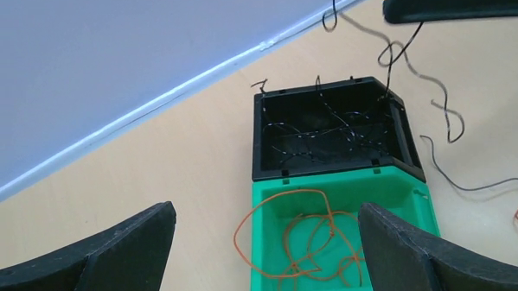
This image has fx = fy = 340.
How much space is there between your fingertips and the green bin seen at (260, 254)? (in millimeters) Tell me briefly.
Looks like 158 mm.
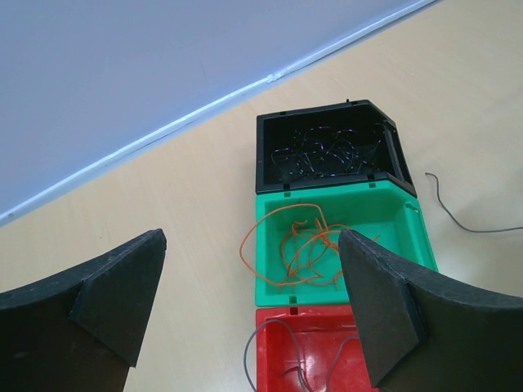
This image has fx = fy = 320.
How much space is there between your fingertips and the red bin seen at (282, 363)? (in millimeters) Tell me briefly.
Looks like 220 mm.
